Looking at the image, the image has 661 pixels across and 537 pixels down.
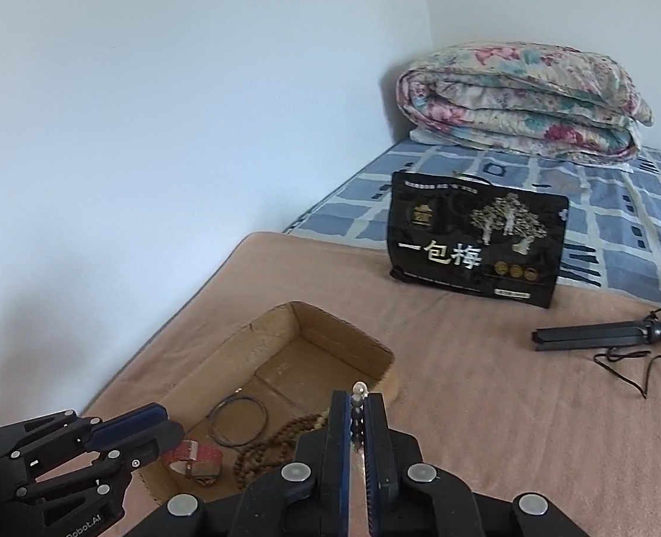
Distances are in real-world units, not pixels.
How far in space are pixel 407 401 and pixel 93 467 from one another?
1.008ft

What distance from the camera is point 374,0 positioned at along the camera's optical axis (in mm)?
865

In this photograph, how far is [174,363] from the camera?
468 millimetres

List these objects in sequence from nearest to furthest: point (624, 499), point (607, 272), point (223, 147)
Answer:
1. point (624, 499)
2. point (607, 272)
3. point (223, 147)

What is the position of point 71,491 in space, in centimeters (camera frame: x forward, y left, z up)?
(11.7, 12.9, -10.3)

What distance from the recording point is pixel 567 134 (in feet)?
2.62

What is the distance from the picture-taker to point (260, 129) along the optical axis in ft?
2.16

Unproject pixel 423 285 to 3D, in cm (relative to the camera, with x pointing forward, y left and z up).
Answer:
(50.3, -13.2, -2.3)

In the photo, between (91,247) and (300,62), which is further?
(300,62)

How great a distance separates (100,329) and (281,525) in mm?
518

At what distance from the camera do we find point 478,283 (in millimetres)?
449

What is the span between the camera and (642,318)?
35.8cm

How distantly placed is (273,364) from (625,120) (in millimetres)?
1017

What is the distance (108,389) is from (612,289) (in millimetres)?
779

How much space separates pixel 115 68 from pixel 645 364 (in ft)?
2.61

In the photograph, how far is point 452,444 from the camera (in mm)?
306

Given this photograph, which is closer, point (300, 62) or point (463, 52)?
point (300, 62)

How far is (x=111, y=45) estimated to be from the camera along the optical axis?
0.37 meters

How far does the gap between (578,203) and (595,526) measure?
2.213 ft

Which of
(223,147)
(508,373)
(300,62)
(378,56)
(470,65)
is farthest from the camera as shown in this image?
(378,56)

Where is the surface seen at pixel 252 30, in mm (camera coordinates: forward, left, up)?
(571, 152, 456)

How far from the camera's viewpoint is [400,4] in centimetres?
99.6

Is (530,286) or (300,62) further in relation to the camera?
(300,62)
